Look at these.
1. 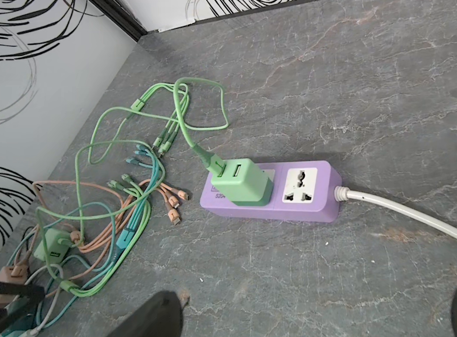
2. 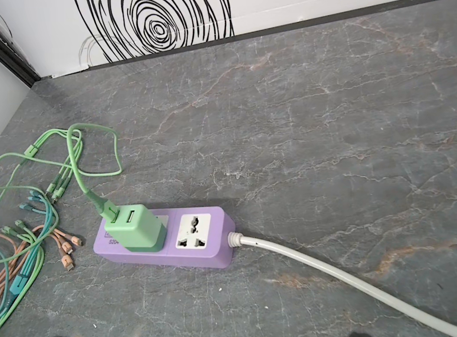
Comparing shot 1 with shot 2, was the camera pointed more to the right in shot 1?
No

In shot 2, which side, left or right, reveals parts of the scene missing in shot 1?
Right

